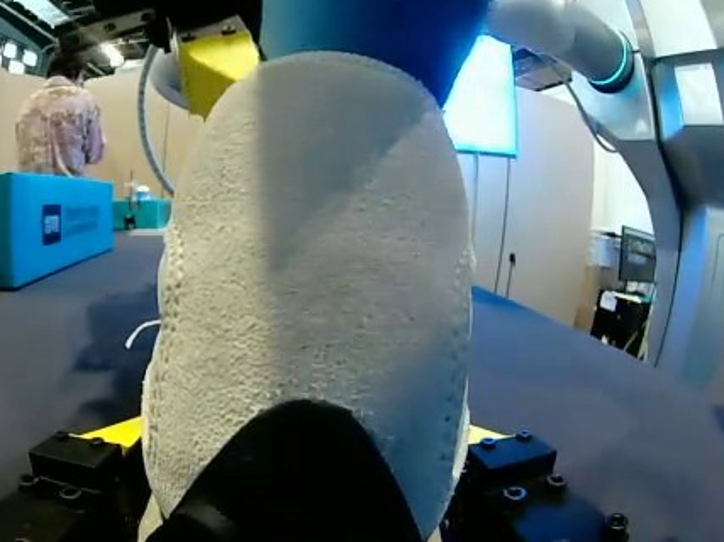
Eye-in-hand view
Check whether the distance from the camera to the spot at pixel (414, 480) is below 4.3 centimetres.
No
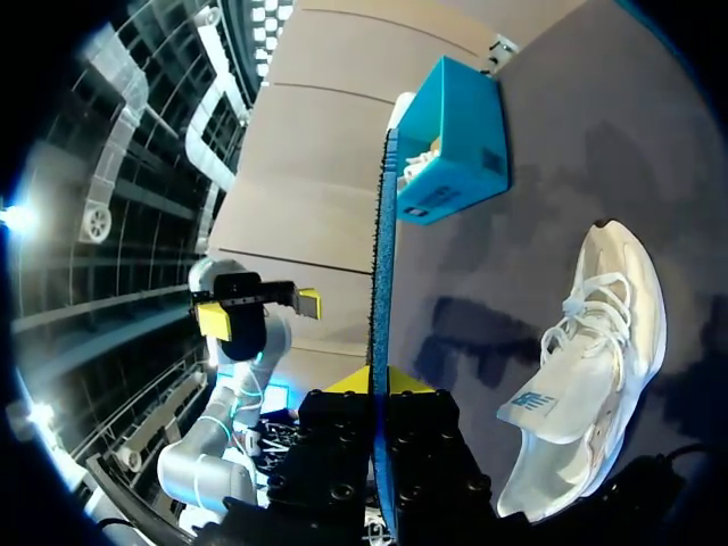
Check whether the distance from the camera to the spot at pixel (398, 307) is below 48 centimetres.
No
